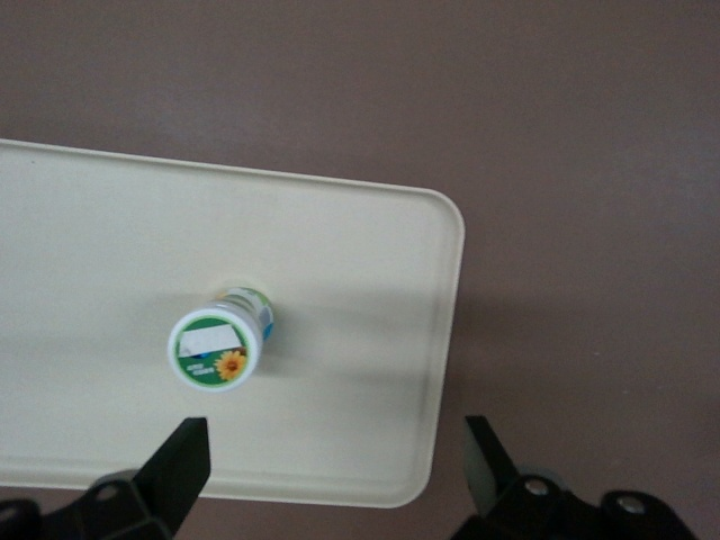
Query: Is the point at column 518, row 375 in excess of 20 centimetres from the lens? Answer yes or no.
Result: Yes
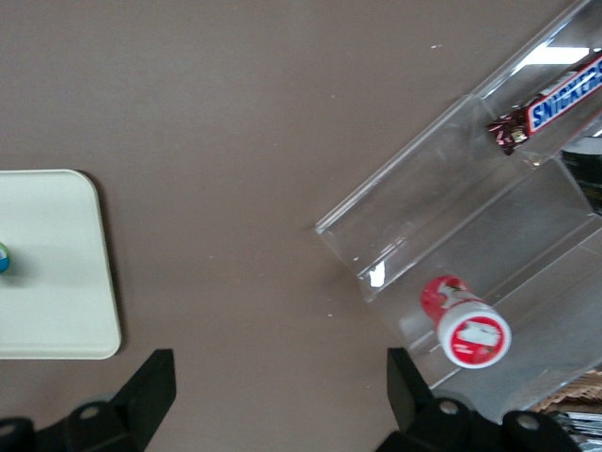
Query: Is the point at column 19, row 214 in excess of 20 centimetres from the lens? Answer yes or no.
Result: Yes
